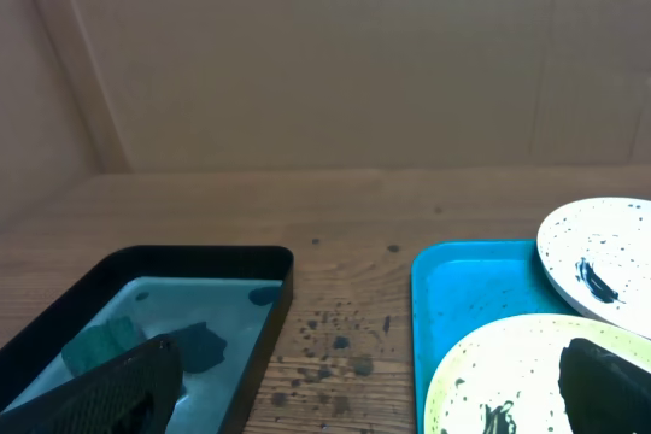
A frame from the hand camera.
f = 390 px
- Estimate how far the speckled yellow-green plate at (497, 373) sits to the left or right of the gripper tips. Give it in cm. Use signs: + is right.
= 9.0
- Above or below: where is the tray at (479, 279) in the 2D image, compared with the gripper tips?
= above
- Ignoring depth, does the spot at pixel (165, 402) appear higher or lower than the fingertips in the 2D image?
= lower
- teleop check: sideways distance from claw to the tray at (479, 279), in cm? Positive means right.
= 10.2
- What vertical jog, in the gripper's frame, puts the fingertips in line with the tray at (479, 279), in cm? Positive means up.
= -14.2
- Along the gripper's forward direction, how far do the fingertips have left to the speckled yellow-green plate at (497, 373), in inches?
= 5.1
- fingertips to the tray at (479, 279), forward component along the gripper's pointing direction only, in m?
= 0.236
